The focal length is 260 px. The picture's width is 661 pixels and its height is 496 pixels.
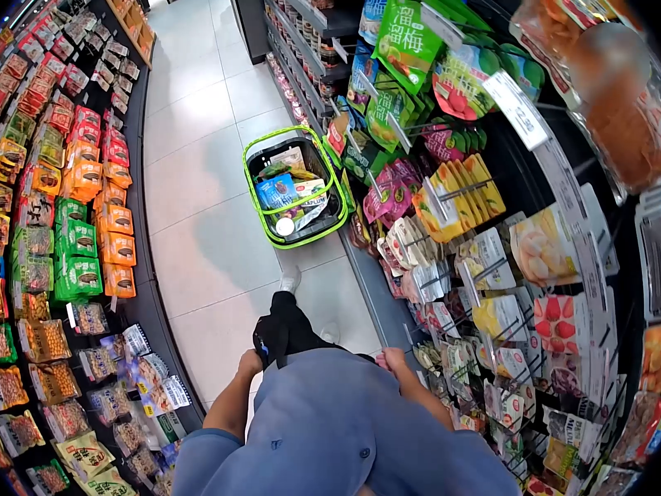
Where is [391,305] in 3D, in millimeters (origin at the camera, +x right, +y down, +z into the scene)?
(322, 306, 1301)

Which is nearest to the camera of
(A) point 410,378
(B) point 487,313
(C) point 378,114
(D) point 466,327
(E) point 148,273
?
(A) point 410,378

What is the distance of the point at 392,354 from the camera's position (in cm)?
69.1

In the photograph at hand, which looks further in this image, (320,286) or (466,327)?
(320,286)

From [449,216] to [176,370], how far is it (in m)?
1.553

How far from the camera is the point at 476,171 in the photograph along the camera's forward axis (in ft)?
1.891

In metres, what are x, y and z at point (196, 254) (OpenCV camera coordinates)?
(-0.836, 0.040, 1.440)

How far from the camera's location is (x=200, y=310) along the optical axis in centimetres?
135.5

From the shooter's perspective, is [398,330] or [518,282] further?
[398,330]

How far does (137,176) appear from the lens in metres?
1.371

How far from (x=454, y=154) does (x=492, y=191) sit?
0.162 m

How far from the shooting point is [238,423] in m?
0.359

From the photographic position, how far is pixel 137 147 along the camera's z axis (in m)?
1.399

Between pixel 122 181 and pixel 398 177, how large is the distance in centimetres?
166.6

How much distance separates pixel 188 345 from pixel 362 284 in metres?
1.073

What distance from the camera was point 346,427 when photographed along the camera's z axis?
23.3cm

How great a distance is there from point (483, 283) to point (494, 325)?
13.1 cm

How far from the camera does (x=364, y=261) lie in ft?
4.326

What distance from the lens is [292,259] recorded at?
4.689 feet

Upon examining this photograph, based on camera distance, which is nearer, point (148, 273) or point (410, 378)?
point (410, 378)

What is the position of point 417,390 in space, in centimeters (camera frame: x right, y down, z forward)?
(19.9, 32.2, 48.9)

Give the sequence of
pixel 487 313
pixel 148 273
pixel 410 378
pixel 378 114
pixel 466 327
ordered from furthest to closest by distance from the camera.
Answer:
pixel 148 273 → pixel 466 327 → pixel 378 114 → pixel 487 313 → pixel 410 378

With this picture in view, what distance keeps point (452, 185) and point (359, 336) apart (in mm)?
1081
